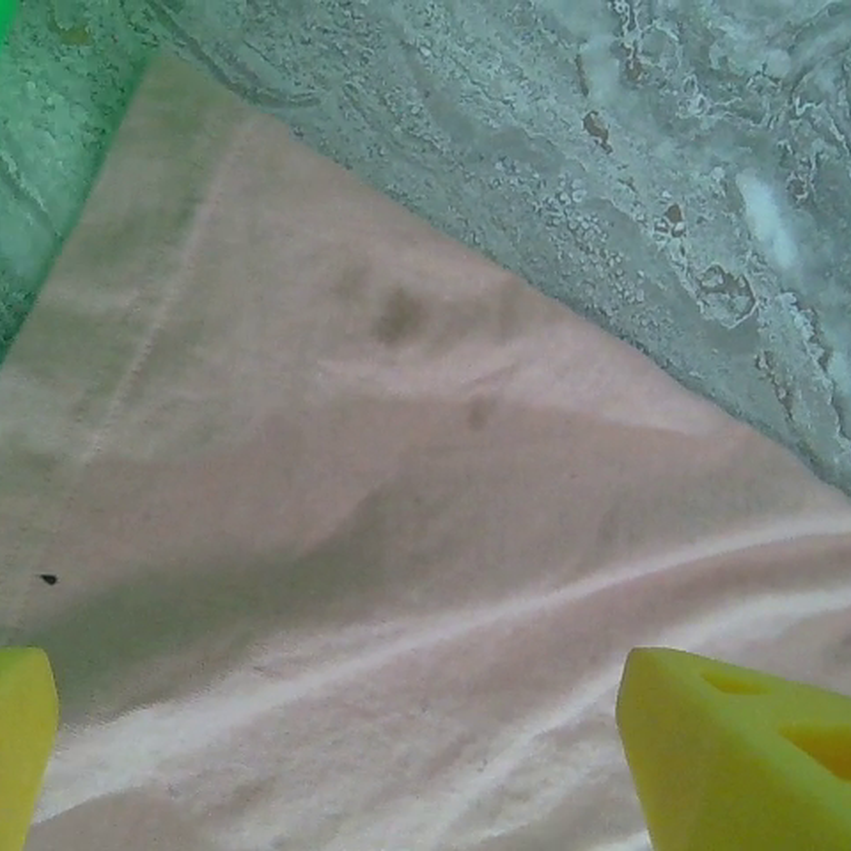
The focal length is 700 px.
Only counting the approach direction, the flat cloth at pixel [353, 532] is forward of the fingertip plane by 0.08 metres.
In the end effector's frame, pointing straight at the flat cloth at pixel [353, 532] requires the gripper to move down.
